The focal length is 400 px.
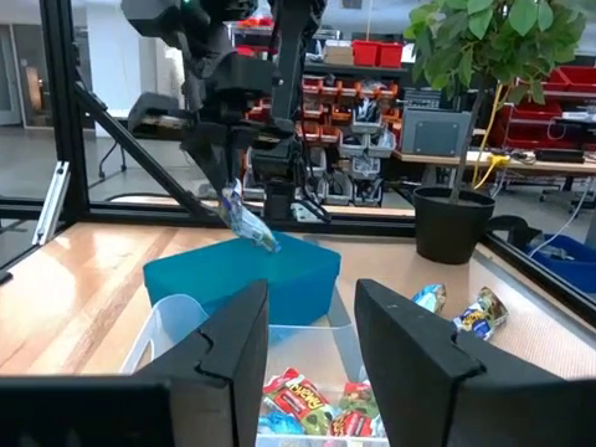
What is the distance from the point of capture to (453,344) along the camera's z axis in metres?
0.07

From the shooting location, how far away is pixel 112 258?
54.7cm

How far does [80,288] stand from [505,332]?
1.592 ft

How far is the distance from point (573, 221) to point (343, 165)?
1.92 metres

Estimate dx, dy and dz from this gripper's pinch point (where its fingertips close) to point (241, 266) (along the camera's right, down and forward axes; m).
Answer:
(-0.065, 0.026, 0.313)

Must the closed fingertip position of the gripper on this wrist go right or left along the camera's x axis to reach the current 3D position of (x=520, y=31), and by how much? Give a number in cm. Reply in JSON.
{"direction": "right", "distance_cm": 22.4}

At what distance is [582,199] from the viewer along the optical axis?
122.56 inches

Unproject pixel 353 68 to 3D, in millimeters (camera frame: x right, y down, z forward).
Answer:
(268, -762, 1995)

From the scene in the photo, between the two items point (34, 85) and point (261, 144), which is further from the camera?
point (34, 85)

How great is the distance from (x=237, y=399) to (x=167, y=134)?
0.38 meters

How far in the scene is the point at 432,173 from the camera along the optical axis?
2.25 m

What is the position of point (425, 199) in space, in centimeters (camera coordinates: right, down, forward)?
(18.6, -3.6, 60.1)

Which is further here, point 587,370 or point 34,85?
point 34,85

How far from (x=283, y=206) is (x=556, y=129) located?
367.2 cm

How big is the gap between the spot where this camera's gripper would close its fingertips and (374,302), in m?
0.02

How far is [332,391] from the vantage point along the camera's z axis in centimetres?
32.3

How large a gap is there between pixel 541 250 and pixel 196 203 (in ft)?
7.50

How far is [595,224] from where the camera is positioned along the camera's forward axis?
7.980 ft

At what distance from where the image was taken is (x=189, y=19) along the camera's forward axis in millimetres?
382

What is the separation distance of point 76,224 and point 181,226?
0.18 m

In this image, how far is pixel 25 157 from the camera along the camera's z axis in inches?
138.01

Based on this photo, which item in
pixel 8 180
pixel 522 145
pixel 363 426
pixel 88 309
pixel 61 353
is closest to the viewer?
pixel 363 426

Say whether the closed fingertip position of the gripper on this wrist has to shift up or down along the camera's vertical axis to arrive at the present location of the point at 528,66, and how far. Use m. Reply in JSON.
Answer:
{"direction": "up", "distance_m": 0.198}

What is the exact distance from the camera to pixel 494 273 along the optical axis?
1.903ft

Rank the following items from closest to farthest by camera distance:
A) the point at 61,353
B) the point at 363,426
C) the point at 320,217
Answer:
the point at 363,426, the point at 61,353, the point at 320,217

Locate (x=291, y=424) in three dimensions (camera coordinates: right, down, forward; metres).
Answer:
(-0.005, 0.138, 0.275)
